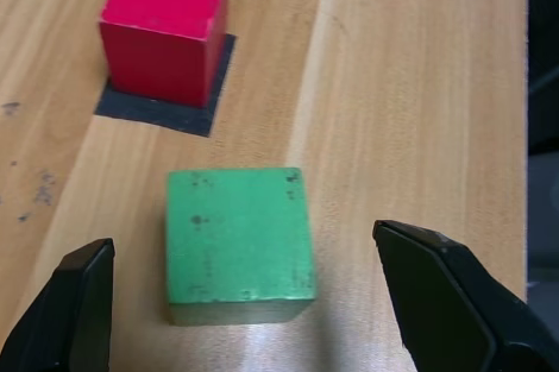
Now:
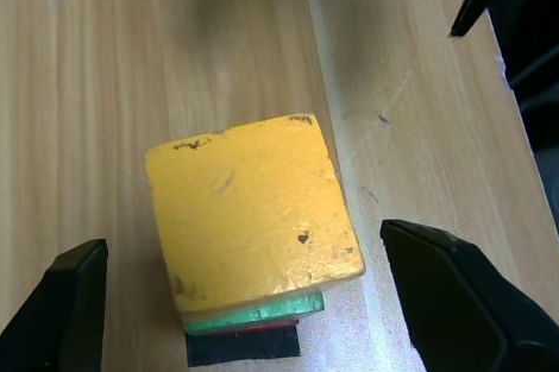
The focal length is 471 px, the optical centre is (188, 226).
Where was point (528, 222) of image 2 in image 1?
[498, 95]
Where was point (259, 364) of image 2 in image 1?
[165, 132]
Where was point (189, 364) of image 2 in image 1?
[96, 111]
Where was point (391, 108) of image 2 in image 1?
out of view
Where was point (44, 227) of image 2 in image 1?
out of view
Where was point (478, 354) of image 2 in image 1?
on the gripper
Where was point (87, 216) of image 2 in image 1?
out of view
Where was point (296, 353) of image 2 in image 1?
[206, 134]
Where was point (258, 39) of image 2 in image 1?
out of view
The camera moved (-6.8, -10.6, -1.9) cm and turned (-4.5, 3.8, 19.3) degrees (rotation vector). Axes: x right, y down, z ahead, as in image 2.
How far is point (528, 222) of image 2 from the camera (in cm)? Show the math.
In image 1: (498, 95)
Lens distortion: small
Without the rotation = (498, 95) rotated by (4.5, -3.8, -19.3) degrees = (399, -30)
Disparity in y = -30 - 222 = -252 px
Pixels from centre = -30 - 226 = -256 px
Depth = (focal length · move down - pixels from centre · move ahead) / disparity = (471 · (-10.6) - (-256) · (-1.9)) / (-252) = (-4992.6 - 486.4) / (-252) = -5479 / (-252) = 21.7 cm
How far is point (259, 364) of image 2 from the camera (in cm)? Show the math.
In image 1: (165, 132)
Lens distortion: small
Without the rotation = (165, 132) rotated by (4.5, -3.8, -19.3) degrees = (96, 111)
Disparity in y = 111 - 364 = -253 px
Pixels from centre = 111 - 226 = -115 px
Depth = (focal length · move down - pixels from centre · move ahead) / disparity = (471 · (-10.6) - (-115) · (-1.9)) / (-253) = (-4992.6 - 218.5) / (-253) = -5211.1 / (-253) = 20.6 cm
